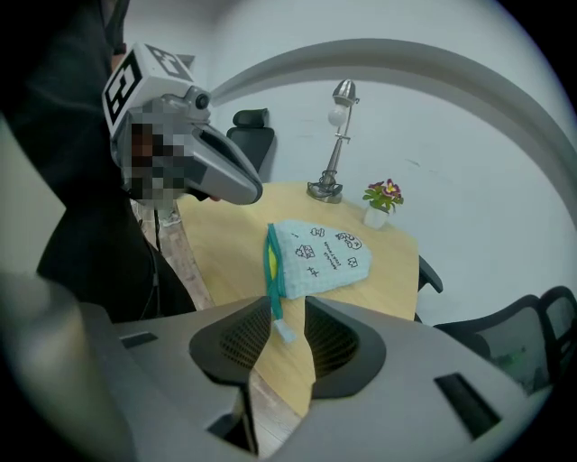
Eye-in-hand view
Q: Guess how far the surface at (352, 189) is from the lens. Use mm.
A: approximately 711 mm
Q: What's the depth of the surface at (211, 245) in this frame, in mm?
A: approximately 232 mm
Q: Of the surface at (229, 301) and the pale teal pouch at (320, 258), is the latter farther from the camera?
A: yep
Q: The surface at (300, 141) is it farther from camera than the surface at (199, 226)?
A: yep
Q: Find the real distance, not the image one, between the pale teal pouch at (320, 258) and the surface at (300, 141). Use mm.
A: approximately 880 mm
Q: Given the surface at (192, 198) and the surface at (283, 309), return the one farther from the camera.
A: the surface at (192, 198)
